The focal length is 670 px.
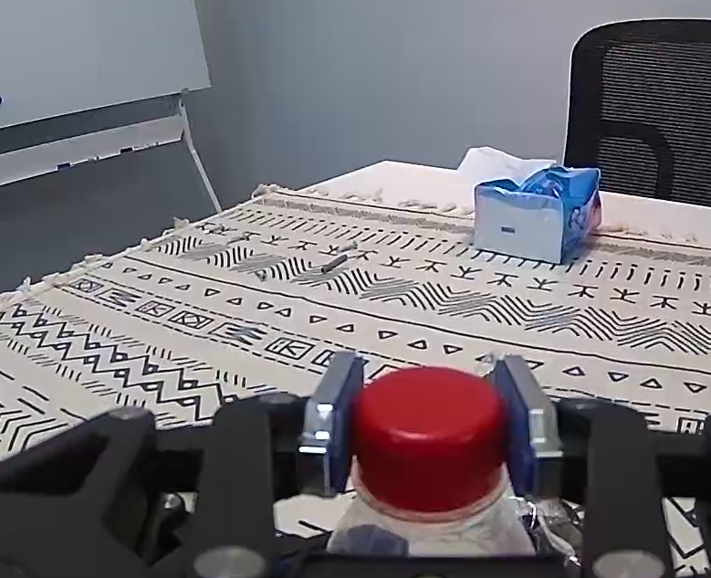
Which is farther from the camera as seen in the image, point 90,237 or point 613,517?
point 90,237

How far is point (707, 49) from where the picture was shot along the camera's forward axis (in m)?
0.872

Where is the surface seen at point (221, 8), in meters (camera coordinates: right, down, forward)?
(-0.492, -0.973, 2.245)

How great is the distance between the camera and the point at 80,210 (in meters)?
1.988

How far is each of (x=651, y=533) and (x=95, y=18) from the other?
6.953 ft

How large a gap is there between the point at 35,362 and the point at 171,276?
0.202 m

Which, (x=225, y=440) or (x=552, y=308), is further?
(x=552, y=308)

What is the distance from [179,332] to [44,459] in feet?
1.647

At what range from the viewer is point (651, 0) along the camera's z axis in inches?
56.91

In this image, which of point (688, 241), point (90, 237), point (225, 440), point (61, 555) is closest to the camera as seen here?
point (61, 555)

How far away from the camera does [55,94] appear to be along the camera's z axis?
1.776m

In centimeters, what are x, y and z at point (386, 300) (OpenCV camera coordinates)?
(2.8, 1.1, 61.6)

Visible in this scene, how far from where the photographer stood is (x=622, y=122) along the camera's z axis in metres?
0.971

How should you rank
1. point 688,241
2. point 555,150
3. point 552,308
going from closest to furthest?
point 552,308
point 688,241
point 555,150

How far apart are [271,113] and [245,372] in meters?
1.865

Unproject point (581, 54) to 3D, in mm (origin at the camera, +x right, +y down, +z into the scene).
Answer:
(349, -361, 975)

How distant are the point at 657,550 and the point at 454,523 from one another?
51mm

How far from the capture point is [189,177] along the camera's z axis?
2261mm

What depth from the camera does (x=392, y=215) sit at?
2.798 feet

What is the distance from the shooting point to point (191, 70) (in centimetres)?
210.7

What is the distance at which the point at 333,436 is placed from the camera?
4.13 inches

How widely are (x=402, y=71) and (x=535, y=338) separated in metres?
1.533

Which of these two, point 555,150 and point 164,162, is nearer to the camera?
point 555,150
